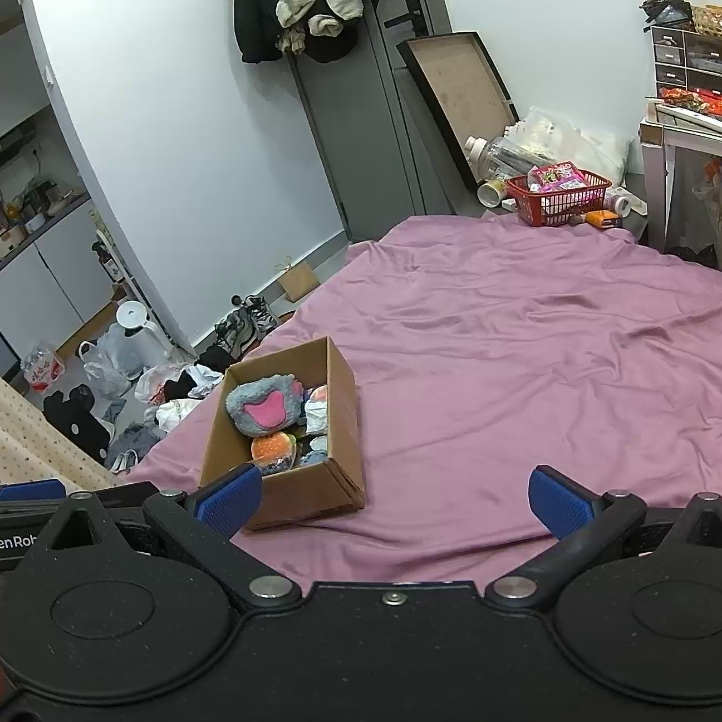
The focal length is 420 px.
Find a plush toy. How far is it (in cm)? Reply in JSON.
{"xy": [266, 405], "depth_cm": 47.2}
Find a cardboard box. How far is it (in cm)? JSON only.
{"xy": [331, 488], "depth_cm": 38.2}
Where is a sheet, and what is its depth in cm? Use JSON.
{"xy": [501, 348], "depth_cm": 52.9}
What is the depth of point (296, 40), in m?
1.055
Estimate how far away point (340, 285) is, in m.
0.745
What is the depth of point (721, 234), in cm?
70.5
